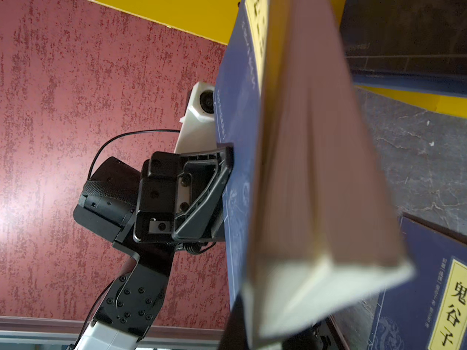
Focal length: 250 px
### How far am I from the yellow label at (465, 279), measured at the fingertips? Reply in plain English.
Distance from the claw tips to the yellow label at (465, 279) is estimated at 254 millimeters.

### Alignment to the book at (438, 319), two components please: lateral and vertical. Reply in plain English.
The in-plane displacement between the gripper axis and the book at (438, 319) amounts to 185 millimeters right and 176 millimeters down.

### Need depth of the book at (438, 319) from the camera. Reply in plain English.
The depth of the book at (438, 319) is 257 millimeters.

